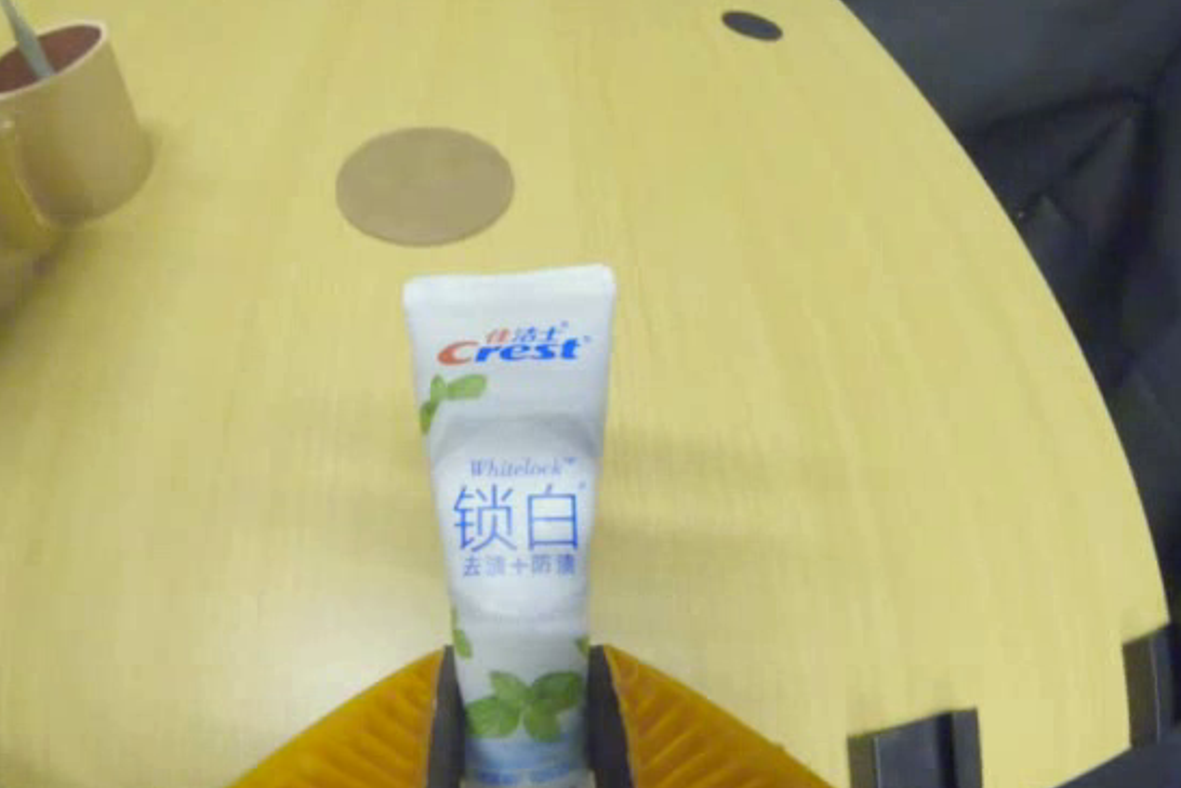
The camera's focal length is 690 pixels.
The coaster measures 0.08 m across.
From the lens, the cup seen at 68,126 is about 0.24 m away.
